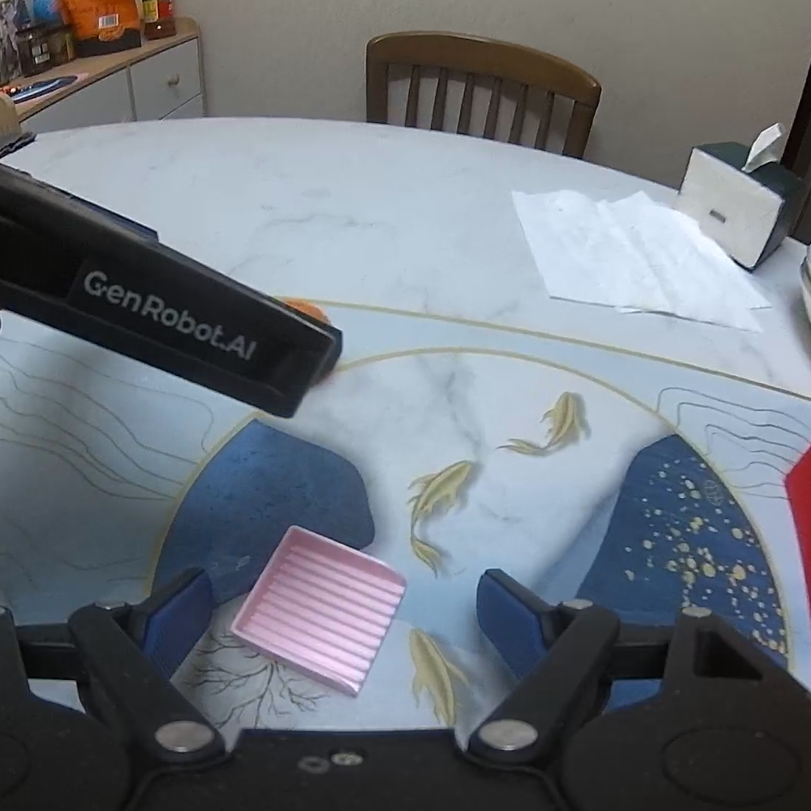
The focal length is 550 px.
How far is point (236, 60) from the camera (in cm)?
93.1
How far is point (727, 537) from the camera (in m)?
0.191
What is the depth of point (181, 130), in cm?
46.2
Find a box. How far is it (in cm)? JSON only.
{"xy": [747, 211], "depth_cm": 31.1}
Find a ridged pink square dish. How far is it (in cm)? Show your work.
Position in the image: (321, 607)
Endpoints: (260, 576), (383, 637)
Span in the image = √((383 - 260)² + (637 - 576)²) = 137 px
Physical span ≈ 4.4 cm
Depth = focal length · physical span / span in the image = 550 · 4.4 / 137 = 17.7 cm
